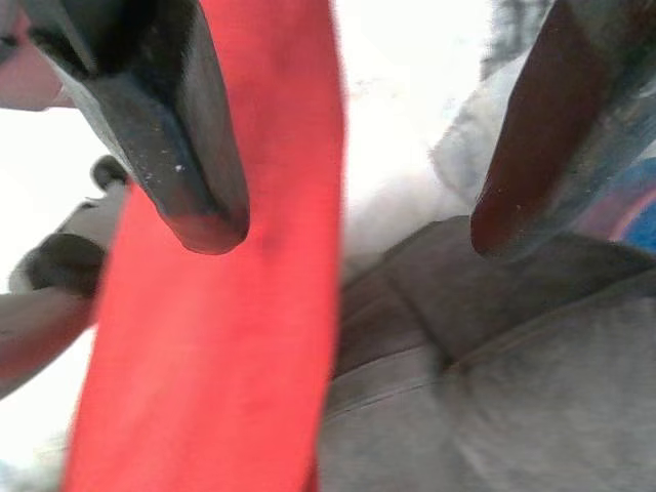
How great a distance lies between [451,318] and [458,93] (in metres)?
0.463

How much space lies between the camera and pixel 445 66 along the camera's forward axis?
0.715 meters

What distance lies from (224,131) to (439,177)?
2.438ft

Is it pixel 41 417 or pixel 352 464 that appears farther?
pixel 41 417

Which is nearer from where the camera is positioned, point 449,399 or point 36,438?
point 449,399

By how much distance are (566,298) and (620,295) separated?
0.165 ft

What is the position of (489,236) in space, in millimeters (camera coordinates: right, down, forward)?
(36, -3, 91)

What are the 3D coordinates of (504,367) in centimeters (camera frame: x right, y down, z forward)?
(14.6, 9.9, 33.7)

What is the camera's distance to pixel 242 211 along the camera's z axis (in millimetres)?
90

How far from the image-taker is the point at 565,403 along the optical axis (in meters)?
0.302

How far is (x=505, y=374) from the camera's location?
333 millimetres

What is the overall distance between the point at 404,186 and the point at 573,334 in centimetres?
49.3

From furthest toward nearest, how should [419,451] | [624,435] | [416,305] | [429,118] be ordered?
1. [429,118]
2. [416,305]
3. [419,451]
4. [624,435]

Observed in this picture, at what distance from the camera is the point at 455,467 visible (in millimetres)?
433

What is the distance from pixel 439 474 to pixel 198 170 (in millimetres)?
470

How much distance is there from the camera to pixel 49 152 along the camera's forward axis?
63.6 centimetres

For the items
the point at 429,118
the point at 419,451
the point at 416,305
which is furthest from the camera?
the point at 429,118

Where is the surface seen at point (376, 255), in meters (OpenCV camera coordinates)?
(0.092, 0.013, 0.818)

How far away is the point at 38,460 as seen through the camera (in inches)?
34.02

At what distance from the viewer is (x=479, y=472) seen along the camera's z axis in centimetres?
40.1

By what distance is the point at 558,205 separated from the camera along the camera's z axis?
6.8 cm

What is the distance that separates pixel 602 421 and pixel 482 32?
0.662 m

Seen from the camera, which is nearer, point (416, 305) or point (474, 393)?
point (474, 393)
